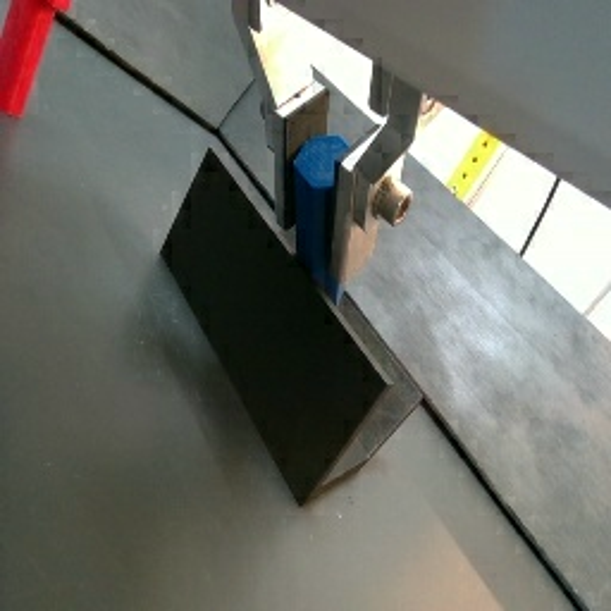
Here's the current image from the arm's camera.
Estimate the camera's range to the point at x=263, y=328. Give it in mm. The point at x=263, y=328 sits about 153 mm away.
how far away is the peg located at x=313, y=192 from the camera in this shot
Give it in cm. The peg located at x=313, y=192 sits about 13.0 cm away.
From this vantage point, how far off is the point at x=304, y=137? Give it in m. 0.138 m or so.
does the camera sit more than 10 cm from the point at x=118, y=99 Yes
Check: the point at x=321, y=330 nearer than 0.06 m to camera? No
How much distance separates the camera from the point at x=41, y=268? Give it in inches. That's 4.9 in.
